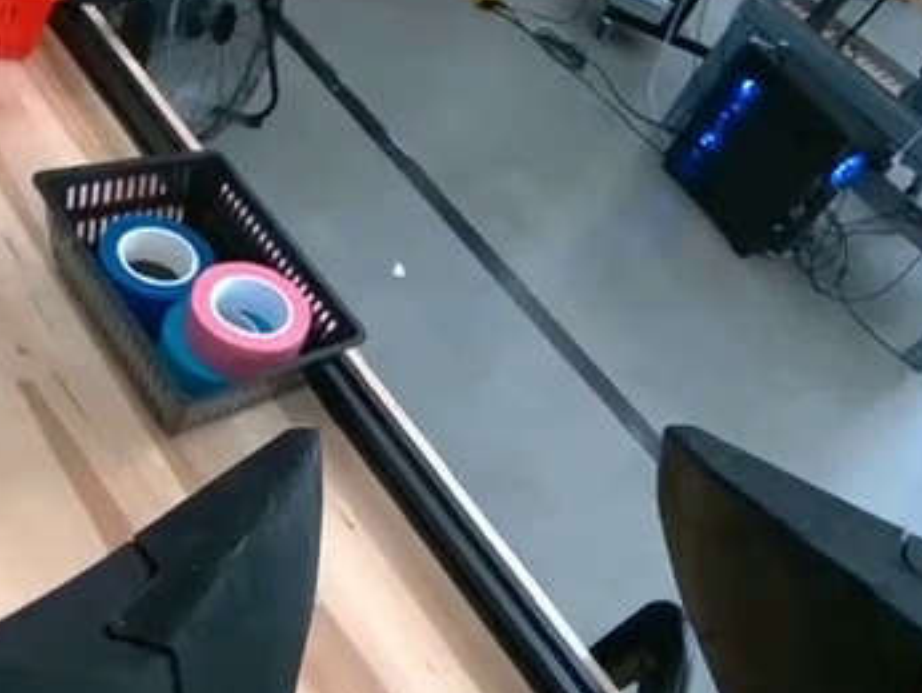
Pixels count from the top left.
if the hand moves 80 centimeters straight ahead, does it still fall short of the pink tape roll seen at (249, 323)
Options: No | Yes
No
if the hand moves 55 centimeters straight ahead, does it still fall short of the meshed black bin seen at (187, 190)
Options: No | Yes
No
Is the meshed black bin seen at (187, 190) on the left or right of the gripper as seen in the photo?
Options: left | right
left
Would you need to slide right to line up with the pink tape roll seen at (249, 323)?
Options: No | Yes
No
